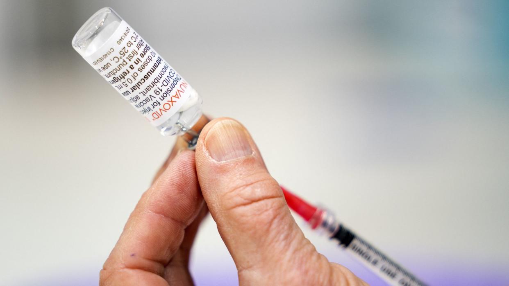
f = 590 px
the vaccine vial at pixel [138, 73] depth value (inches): 7
